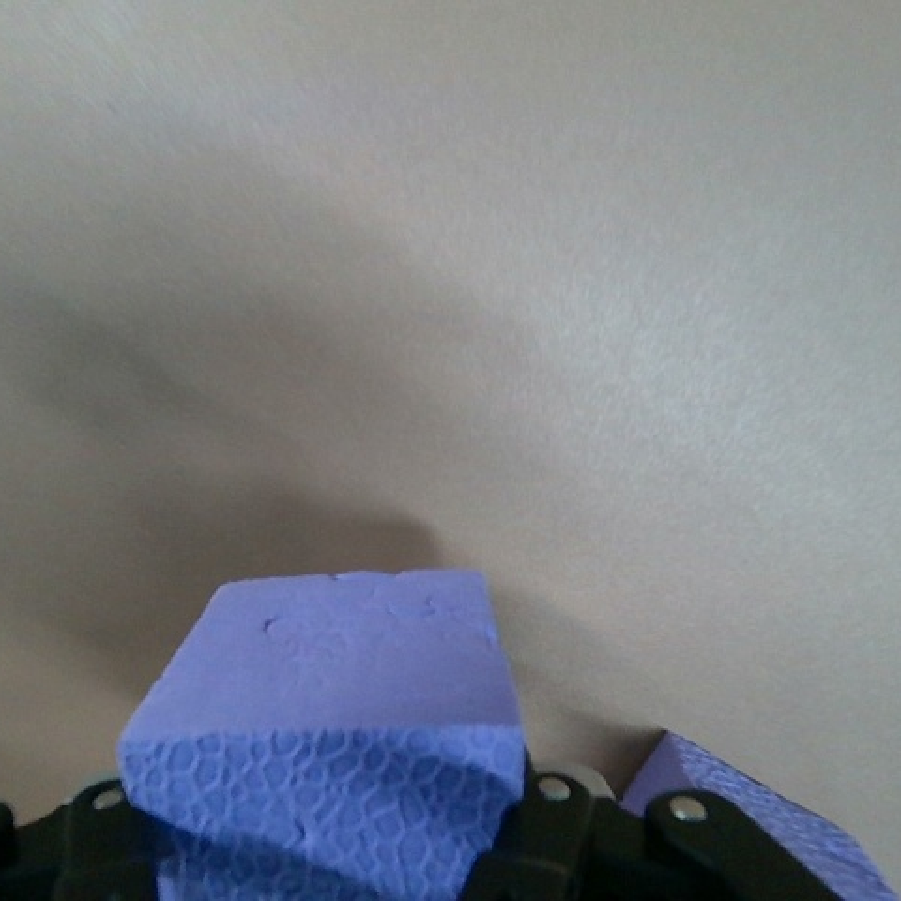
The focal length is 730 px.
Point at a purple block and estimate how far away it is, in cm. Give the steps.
Location: (327, 742)
Edges: (122, 735), (522, 735)
Apparent size = 522 - 122 = 400 px
Real size ≈ 5.9 cm
Depth = focal length * real size / apparent size = 730 * 5.9 / 400 = 10.8 cm
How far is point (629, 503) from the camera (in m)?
0.19
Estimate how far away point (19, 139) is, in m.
0.18
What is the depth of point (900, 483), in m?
0.18
